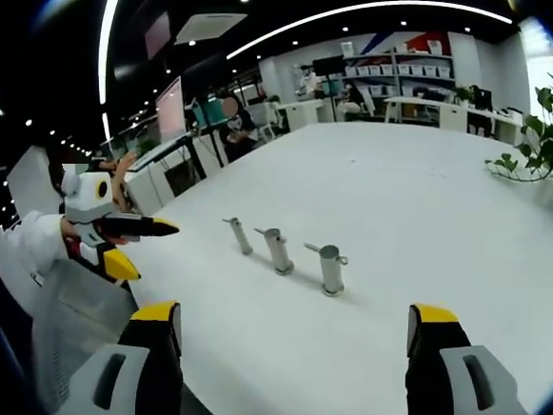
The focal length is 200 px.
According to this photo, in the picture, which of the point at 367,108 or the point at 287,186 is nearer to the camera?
the point at 287,186

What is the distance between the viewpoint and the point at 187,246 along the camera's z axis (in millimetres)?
372

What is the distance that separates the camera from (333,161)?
1.816 ft

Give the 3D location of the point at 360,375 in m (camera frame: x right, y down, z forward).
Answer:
(0.075, 0.151, 0.124)

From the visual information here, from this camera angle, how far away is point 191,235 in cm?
40.3

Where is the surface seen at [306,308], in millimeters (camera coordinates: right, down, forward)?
(33, 114, 206)

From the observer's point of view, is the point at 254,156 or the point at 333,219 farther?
the point at 254,156

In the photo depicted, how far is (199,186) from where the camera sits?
668 millimetres

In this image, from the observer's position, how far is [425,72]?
2.851m

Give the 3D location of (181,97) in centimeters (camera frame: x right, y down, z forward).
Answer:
(-36.1, -41.9, 62.4)

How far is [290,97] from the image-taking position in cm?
537.7

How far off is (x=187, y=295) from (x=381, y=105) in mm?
5373

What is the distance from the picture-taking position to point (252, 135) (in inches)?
99.27

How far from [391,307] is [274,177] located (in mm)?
438

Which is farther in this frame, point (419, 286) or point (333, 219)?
point (333, 219)

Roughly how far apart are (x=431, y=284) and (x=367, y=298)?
0.084 meters

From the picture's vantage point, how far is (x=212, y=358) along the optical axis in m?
0.171

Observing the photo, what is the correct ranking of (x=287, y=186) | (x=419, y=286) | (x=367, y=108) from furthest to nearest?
(x=367, y=108) → (x=287, y=186) → (x=419, y=286)

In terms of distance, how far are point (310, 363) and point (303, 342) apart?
0.026 metres

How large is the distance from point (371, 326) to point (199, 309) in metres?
0.216

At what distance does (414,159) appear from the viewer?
1.495 ft

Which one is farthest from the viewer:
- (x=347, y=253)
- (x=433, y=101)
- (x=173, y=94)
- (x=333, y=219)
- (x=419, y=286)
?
(x=433, y=101)

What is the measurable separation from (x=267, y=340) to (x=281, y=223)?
0.212 meters
